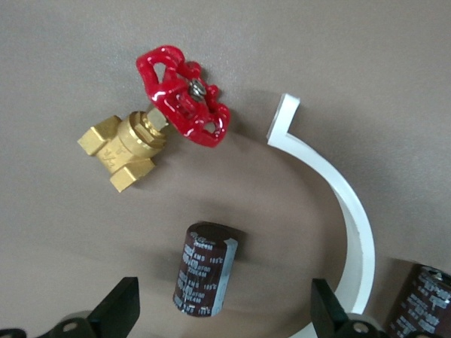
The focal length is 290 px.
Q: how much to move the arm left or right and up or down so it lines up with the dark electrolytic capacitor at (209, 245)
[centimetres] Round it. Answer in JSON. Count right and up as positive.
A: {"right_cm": -1, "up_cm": 3}
